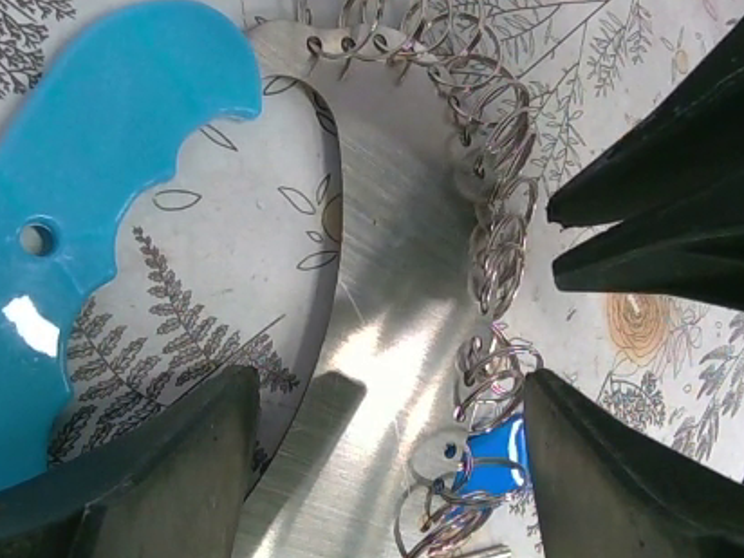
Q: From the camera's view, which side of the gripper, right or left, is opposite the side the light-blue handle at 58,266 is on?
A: right
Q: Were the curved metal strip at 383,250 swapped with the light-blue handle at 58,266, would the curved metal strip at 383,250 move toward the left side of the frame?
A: yes
